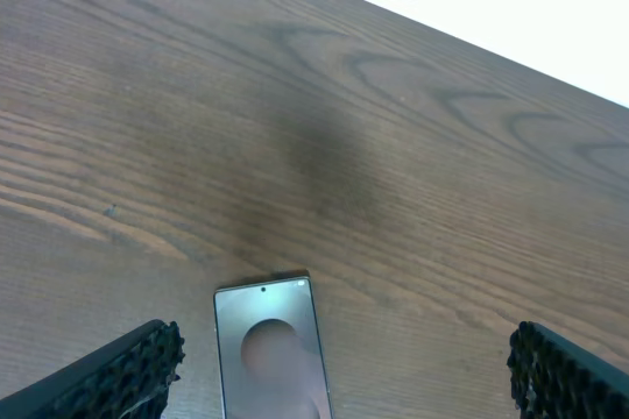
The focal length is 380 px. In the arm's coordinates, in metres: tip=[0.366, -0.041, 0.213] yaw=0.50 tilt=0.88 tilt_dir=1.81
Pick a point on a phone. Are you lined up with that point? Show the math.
Phone: at (271, 368)
Spot straight below the gripper: (259, 355)
Error right in the image: about 0.009 m
Error up in the image: about -0.008 m
Image right, in the arm's axes = (cos(yaw), sin(yaw)) = (cos(0.50), sin(0.50)) = (0.878, 0.479)
Image up, in the arm's axes = (-sin(yaw), cos(yaw)) = (-0.479, 0.878)
Move = error right * image right + error up * image up = 0.009 * (0.878, 0.479) + (-0.008) * (-0.479, 0.878) = (0.012, -0.003) m
Target = tip + move = (0.366, -0.041) + (0.012, -0.003) = (0.378, -0.044) m
Length of the move = sqrt(0.012^2 + (-0.003)^2) = 0.012 m
Lined up (within 0.02 m)? 0.012 < 0.02, so yes
